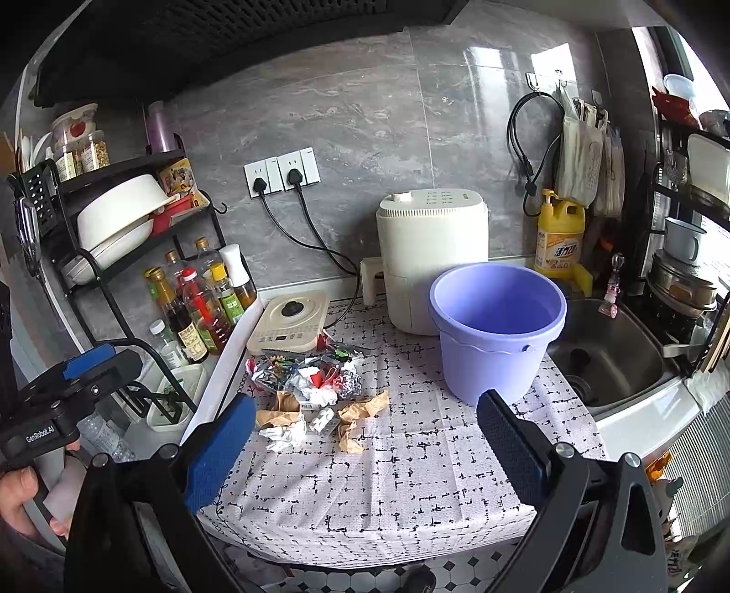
the yellow detergent bottle at (560, 237) → the induction hob at (290, 330) length	0.695 meters
spatial distance the cream air fryer at (432, 262) to the wall sockets at (282, 177)	0.405 meters
deeper object, the patterned tablecloth at (388, 479) vs the induction hob at (290, 330)	The induction hob
the wall sockets at (282, 177) camera range	0.582 meters
camera range to the point at (296, 373)	0.440 meters
distance camera to the yellow detergent bottle at (560, 237)	0.561 meters
the cream air fryer at (432, 262) depth value	0.456 meters
